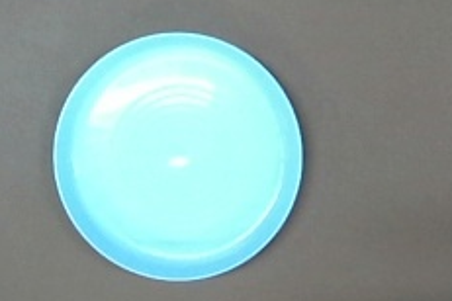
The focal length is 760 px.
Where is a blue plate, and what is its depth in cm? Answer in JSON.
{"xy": [179, 139], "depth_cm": 57.8}
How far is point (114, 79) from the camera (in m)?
0.57
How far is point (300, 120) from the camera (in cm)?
58.5
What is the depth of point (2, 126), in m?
0.58
